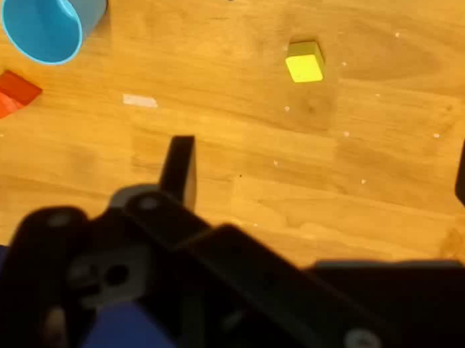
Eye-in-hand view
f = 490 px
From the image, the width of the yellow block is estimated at 36 mm.
